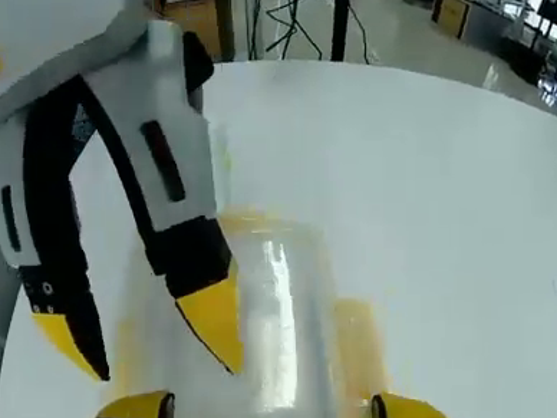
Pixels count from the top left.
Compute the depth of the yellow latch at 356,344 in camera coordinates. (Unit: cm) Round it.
20 centimetres

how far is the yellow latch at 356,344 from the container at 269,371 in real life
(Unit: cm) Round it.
7 centimetres

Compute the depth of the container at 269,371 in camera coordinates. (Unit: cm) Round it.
19 centimetres

